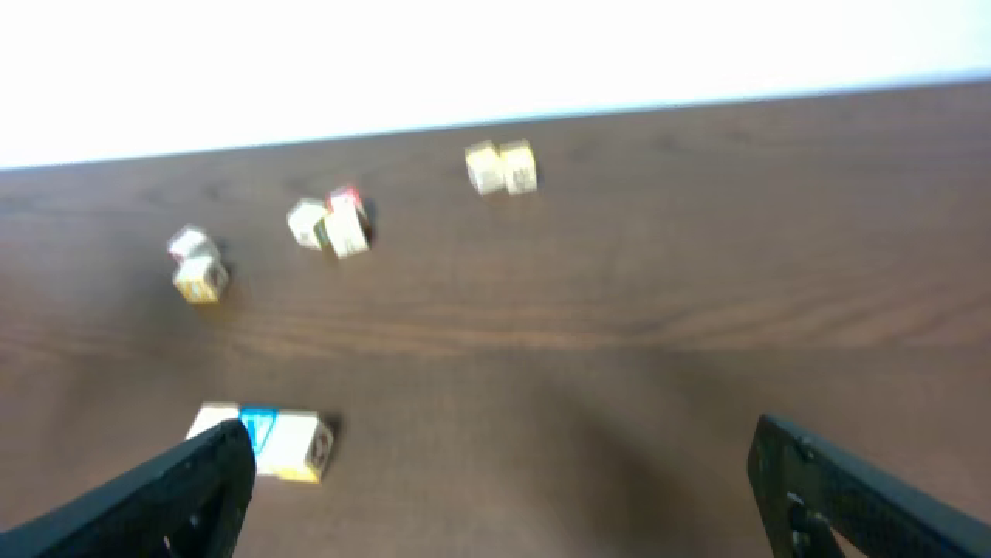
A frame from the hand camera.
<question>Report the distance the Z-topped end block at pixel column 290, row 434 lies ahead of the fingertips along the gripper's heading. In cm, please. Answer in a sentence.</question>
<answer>It's 17.6cm.</answer>
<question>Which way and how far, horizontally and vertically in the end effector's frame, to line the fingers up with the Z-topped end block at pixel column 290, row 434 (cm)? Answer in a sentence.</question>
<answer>Go 12.9cm left and 15.3cm down.</answer>
